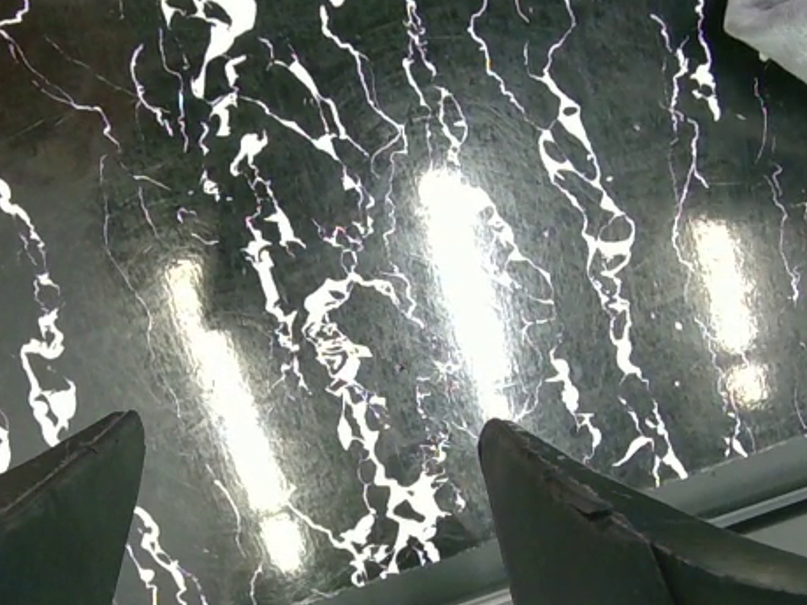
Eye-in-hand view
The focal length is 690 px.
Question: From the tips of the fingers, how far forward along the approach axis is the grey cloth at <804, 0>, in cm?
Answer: 24 cm in the pointing direction.

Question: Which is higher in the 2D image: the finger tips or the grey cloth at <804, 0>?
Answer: The grey cloth at <804, 0> is higher in the 2D image.

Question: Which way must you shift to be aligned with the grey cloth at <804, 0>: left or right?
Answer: Going by the photo, right.

